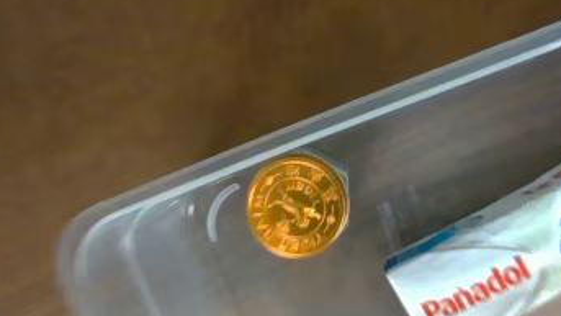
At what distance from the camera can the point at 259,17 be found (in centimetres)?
25.7

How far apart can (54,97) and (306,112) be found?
0.124 m

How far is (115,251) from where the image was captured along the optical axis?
0.277 m

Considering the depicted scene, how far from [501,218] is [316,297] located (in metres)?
0.100

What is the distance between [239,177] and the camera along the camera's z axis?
0.871 ft

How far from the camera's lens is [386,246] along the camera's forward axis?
0.259 meters

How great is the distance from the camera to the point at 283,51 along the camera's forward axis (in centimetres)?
25.7

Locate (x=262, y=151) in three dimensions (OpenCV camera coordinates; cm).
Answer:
(-0.8, -0.3, 26.3)

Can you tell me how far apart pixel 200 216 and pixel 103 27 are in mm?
101

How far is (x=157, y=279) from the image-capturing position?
0.276 m

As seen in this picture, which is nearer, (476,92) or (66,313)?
(476,92)

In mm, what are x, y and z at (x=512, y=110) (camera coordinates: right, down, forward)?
(109, -22, 244)

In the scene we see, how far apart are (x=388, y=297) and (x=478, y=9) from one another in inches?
5.68

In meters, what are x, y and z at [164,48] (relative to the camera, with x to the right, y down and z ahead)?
(-0.055, -0.052, 0.264)

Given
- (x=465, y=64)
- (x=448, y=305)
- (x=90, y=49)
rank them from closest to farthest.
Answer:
(x=448, y=305), (x=465, y=64), (x=90, y=49)

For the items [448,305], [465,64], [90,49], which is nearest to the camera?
[448,305]

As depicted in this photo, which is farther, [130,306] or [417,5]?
[130,306]

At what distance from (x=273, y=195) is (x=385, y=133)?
7.4 cm

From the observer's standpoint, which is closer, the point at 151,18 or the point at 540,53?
the point at 540,53

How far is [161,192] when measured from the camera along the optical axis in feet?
0.887

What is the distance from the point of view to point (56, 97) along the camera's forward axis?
273 mm

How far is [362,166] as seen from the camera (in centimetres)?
25.6

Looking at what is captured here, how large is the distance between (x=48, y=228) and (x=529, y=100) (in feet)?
0.810
